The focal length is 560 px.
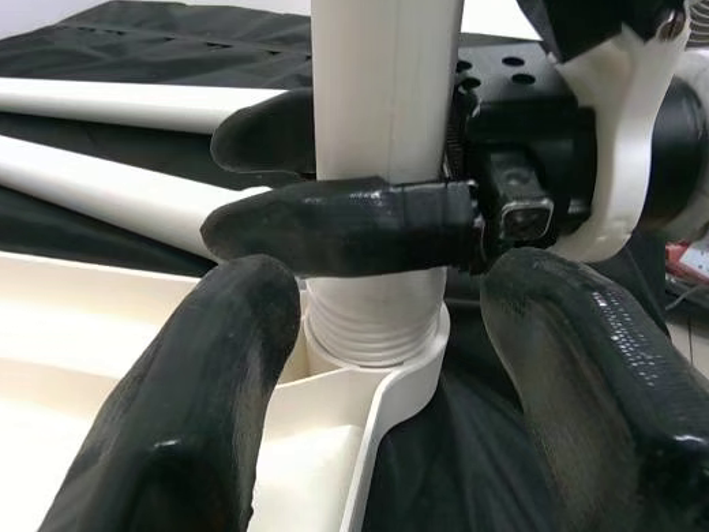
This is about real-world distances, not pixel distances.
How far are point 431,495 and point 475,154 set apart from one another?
0.12 m

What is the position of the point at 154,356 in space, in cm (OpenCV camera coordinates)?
(-2.4, 1.1, 6.6)

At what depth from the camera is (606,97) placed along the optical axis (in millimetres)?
133

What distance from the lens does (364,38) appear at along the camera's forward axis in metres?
0.12

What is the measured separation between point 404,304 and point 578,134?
0.226 ft

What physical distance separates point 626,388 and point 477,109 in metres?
0.09

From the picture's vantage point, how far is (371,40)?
0.385 feet

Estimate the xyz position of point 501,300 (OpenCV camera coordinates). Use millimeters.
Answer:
(25, 6, 94)

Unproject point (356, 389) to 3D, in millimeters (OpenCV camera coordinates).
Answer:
(1, 42, 188)

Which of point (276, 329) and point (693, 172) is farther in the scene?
point (693, 172)

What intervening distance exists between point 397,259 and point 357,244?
10mm

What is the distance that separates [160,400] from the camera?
0.197 feet

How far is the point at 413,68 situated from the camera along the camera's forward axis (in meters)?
0.12

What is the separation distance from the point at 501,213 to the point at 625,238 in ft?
0.14

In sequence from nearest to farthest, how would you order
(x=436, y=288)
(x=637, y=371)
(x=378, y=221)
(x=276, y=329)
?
(x=637, y=371), (x=276, y=329), (x=378, y=221), (x=436, y=288)

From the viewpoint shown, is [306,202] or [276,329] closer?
[276,329]

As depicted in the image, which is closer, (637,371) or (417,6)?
(637,371)

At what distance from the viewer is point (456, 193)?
12.7cm

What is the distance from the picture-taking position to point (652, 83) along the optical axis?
124 mm

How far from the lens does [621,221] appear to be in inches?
5.45

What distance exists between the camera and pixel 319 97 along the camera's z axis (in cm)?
13.2

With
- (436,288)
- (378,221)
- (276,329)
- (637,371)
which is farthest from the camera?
(436,288)

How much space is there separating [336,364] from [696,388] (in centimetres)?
14.0
